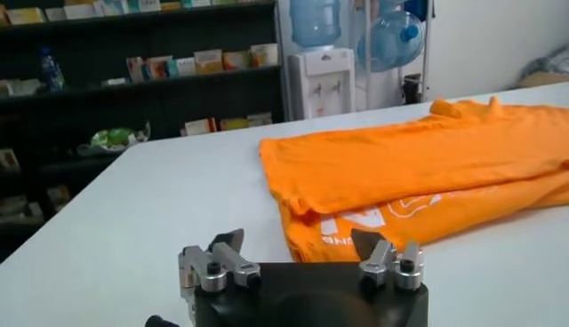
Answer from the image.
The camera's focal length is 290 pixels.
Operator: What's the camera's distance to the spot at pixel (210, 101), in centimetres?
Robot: Depth: 179.0 centimetres.
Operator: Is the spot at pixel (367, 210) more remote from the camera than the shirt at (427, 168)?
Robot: no
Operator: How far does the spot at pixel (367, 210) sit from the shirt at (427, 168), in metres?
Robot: Looks like 0.112 metres.
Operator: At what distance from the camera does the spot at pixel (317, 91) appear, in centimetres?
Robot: I'd say 153.5 centimetres.
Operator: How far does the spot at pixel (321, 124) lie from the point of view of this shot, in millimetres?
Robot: Depth: 583 millimetres.
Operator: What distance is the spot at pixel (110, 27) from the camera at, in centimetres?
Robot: Approximately 156.0 centimetres.
